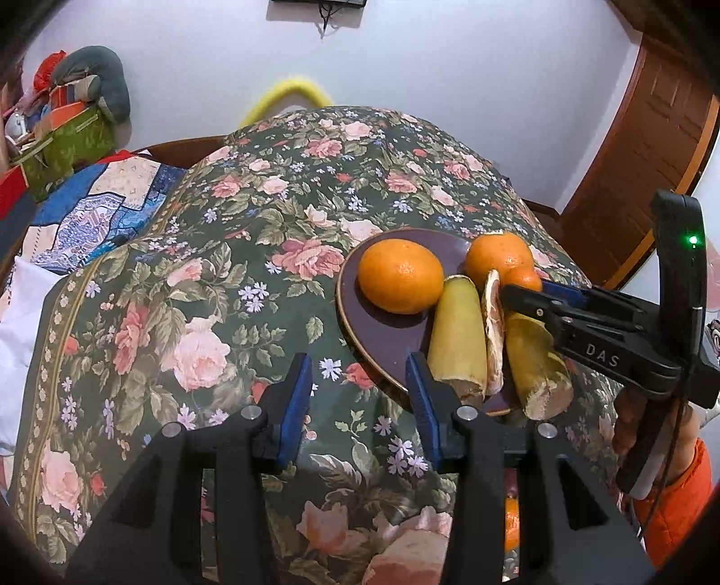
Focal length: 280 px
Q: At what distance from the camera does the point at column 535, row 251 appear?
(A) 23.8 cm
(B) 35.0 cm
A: (B) 35.0 cm
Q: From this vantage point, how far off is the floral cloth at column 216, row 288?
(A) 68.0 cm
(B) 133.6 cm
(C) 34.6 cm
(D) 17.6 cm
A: (D) 17.6 cm
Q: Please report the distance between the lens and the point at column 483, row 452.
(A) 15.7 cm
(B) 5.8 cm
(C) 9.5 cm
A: (B) 5.8 cm
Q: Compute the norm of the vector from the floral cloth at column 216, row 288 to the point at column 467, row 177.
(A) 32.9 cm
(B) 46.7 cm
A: (B) 46.7 cm
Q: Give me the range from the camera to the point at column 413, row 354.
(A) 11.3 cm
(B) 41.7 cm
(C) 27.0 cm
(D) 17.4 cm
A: (A) 11.3 cm
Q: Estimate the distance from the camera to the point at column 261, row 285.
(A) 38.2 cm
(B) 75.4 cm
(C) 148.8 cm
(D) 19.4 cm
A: (D) 19.4 cm
